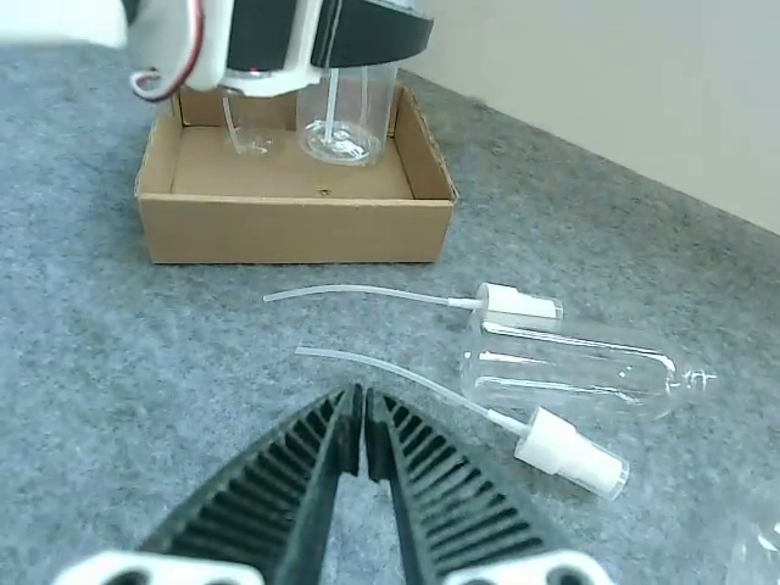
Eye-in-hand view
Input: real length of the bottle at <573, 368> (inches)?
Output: 4.9 inches
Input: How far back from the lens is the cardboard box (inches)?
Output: 10.0 inches
